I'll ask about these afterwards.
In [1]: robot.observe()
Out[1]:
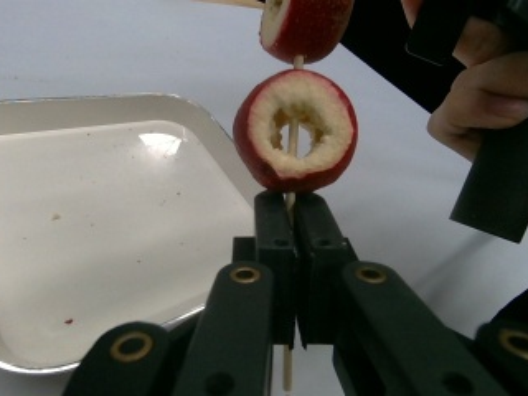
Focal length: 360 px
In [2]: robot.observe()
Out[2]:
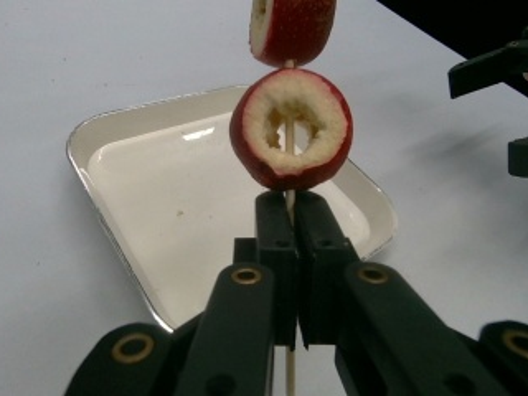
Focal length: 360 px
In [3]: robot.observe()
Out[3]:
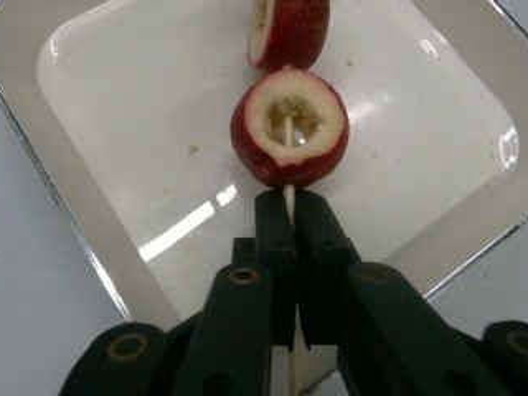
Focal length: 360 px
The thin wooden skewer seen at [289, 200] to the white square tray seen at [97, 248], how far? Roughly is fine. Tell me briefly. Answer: I'd say 56 mm.
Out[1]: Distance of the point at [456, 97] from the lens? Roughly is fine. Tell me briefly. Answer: It's 144 mm away.
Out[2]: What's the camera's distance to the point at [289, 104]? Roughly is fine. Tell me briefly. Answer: Maybe 88 mm.
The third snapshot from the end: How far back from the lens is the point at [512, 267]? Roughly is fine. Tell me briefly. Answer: Looks like 278 mm.
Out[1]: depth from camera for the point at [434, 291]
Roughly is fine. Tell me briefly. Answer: The depth is 230 mm.
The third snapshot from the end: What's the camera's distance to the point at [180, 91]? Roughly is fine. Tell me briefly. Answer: About 290 mm.
